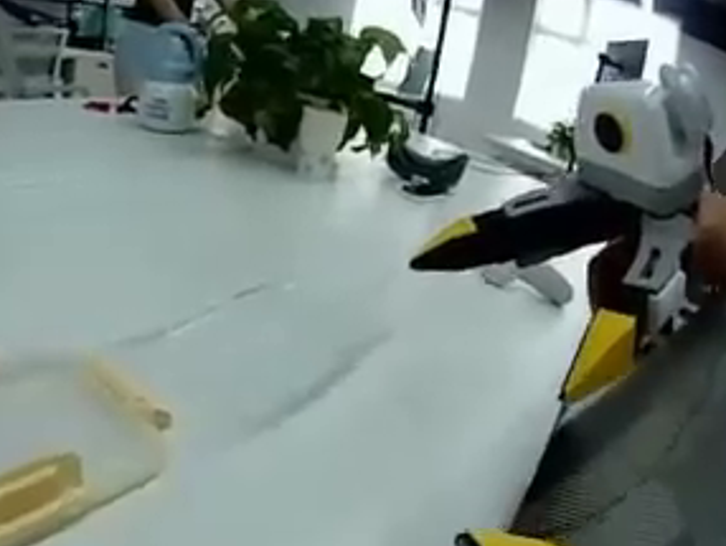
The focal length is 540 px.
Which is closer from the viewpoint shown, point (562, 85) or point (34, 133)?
point (34, 133)

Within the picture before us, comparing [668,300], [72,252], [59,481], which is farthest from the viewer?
[72,252]

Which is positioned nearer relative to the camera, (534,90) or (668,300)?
(668,300)

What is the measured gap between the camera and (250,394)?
31.4 cm

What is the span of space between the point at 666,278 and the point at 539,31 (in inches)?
242.46

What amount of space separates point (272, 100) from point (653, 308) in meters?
0.731

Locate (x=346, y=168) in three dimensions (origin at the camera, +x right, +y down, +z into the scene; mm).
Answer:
(-28, -200, 1035)

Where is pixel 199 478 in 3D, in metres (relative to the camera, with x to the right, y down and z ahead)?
(-0.076, 0.101, 0.240)

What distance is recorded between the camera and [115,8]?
364.9cm

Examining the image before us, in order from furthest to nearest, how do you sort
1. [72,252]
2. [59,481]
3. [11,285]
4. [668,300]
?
[72,252] > [11,285] > [668,300] > [59,481]

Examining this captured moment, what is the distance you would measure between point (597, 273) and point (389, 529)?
0.662 ft

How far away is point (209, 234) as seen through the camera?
20.90 inches

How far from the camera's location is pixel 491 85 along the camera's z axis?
18.813ft

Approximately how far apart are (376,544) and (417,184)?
852mm

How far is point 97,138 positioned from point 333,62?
1.367 feet

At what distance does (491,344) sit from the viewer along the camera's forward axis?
1.604ft

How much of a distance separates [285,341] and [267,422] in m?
0.096

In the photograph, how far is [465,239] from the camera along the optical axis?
324mm

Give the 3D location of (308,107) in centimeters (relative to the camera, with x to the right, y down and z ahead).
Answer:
(-8.0, -26.6, 84.1)

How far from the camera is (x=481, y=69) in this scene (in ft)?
18.802

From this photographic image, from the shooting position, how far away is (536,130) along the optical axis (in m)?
5.684

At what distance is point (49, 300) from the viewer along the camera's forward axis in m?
0.332

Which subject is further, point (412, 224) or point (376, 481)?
point (412, 224)
